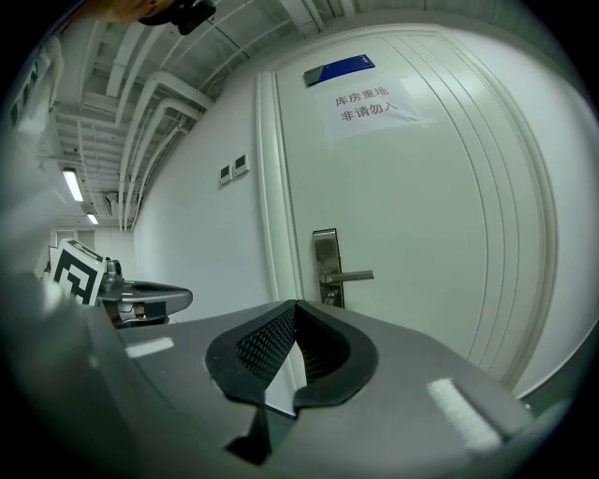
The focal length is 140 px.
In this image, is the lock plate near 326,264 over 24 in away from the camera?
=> No
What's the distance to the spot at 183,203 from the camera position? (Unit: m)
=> Roughly 0.830 m
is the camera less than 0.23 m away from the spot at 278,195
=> No
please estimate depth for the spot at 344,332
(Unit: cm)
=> Roughly 6.4 cm
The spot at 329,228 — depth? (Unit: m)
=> Roughly 0.391 m
